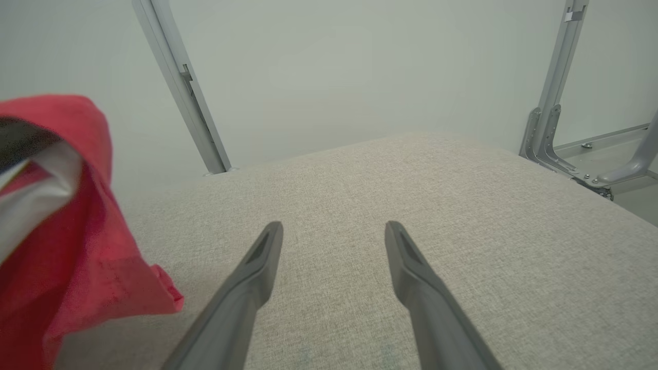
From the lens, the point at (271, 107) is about 646 mm away.
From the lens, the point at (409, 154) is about 346 mm away.
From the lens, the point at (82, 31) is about 492 mm away.
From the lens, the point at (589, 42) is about 687 mm away.
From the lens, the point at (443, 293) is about 72 mm away.
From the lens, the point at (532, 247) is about 187 mm away.
